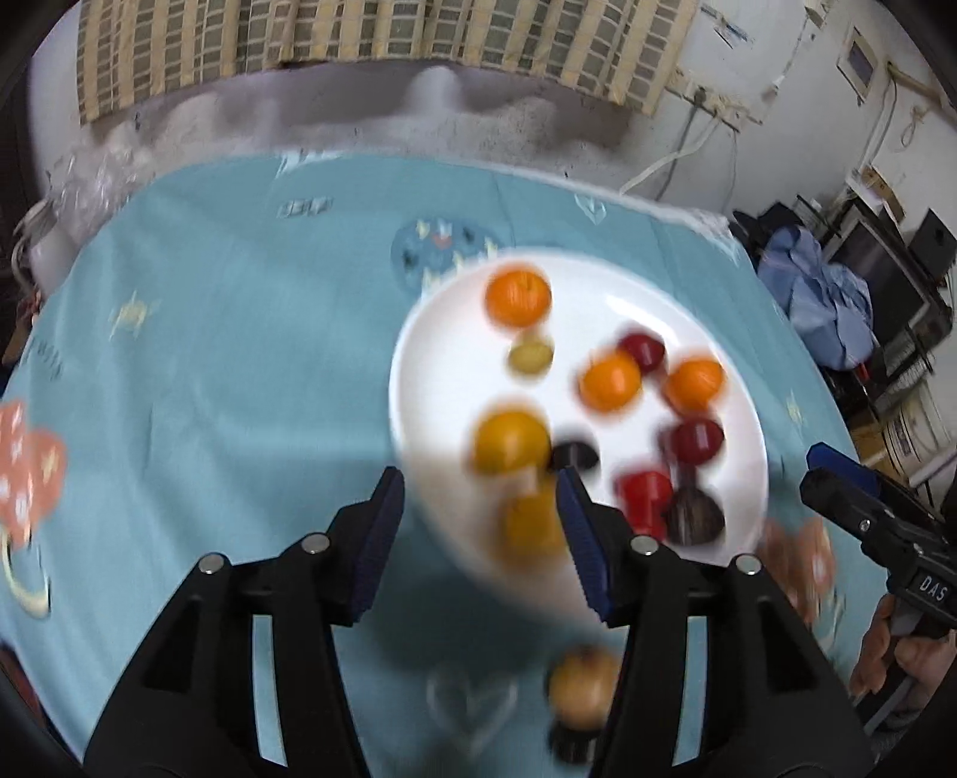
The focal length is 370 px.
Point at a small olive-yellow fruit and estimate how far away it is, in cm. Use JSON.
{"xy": [530, 356], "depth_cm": 21.9}
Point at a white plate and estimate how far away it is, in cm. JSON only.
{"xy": [449, 371], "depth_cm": 21.4}
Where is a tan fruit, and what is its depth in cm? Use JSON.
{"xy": [584, 686], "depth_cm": 11.3}
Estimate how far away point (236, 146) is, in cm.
62.9
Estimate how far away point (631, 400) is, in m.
0.204
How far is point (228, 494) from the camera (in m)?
0.148
